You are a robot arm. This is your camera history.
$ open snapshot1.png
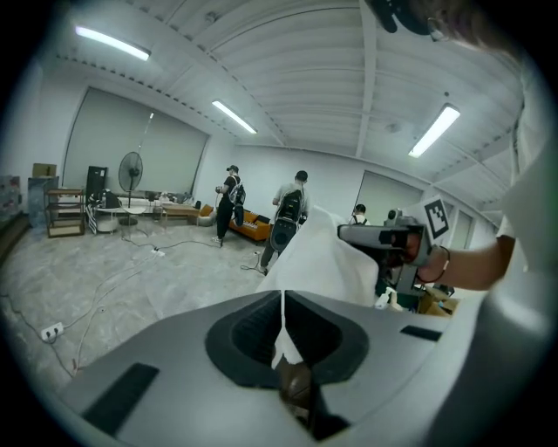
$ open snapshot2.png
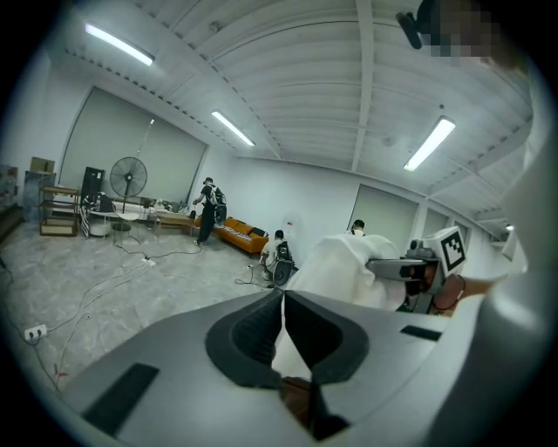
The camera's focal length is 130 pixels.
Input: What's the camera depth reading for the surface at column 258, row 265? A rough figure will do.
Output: 286cm.
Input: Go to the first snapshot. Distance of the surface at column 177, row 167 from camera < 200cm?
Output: No.
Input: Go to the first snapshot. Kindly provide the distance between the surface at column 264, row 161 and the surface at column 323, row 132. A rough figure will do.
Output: 195cm.
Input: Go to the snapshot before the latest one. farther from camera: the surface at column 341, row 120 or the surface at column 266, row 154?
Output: The surface at column 266, row 154.
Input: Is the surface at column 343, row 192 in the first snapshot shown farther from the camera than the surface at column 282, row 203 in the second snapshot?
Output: No.
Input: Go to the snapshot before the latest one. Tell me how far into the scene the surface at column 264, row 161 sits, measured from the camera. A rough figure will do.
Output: 380cm.
